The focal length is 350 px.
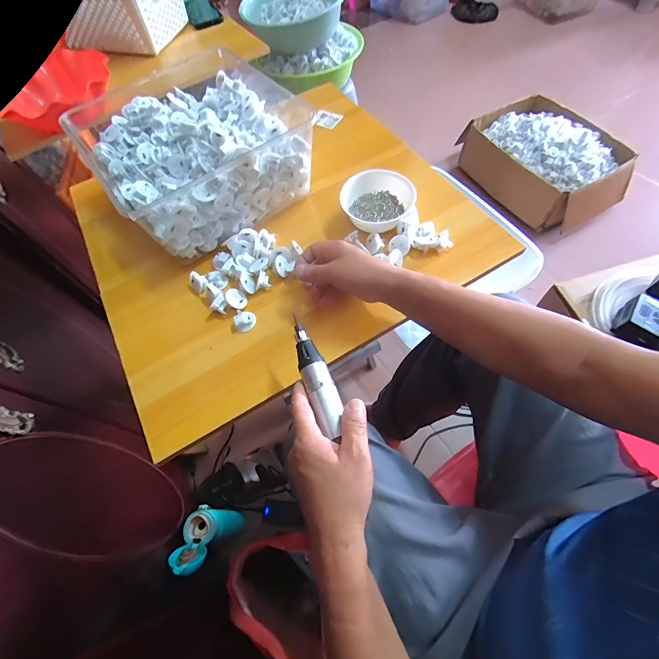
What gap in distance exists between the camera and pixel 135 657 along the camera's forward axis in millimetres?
394

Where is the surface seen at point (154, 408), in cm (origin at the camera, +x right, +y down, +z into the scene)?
(-22.8, 10.3, 45.6)

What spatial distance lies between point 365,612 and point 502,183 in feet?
3.880

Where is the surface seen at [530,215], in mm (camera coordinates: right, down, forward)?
(623, -353, 1087)

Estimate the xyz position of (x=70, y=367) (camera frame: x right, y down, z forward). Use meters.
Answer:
(-0.478, 0.070, 0.646)

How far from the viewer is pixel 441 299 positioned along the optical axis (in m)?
0.398

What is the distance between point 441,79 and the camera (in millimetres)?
1817

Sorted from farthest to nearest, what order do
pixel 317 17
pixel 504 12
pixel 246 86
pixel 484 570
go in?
1. pixel 504 12
2. pixel 317 17
3. pixel 246 86
4. pixel 484 570

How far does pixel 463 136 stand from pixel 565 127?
1.018ft

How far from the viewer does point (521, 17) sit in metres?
1.528

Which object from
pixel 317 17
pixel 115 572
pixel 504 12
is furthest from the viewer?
pixel 504 12

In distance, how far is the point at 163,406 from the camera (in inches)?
18.07

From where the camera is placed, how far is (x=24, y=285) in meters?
0.626

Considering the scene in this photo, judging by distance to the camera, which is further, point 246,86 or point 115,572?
point 246,86

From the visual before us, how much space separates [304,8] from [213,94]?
1.812 feet

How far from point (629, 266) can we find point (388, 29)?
1.469 m

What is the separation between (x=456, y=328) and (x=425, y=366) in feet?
0.611

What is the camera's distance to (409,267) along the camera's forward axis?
550mm

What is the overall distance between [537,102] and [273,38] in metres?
0.820

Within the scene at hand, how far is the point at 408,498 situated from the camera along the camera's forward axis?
0.423 m

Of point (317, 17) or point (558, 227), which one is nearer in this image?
point (317, 17)

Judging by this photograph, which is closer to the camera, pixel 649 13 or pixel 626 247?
pixel 626 247

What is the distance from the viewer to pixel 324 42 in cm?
95.9
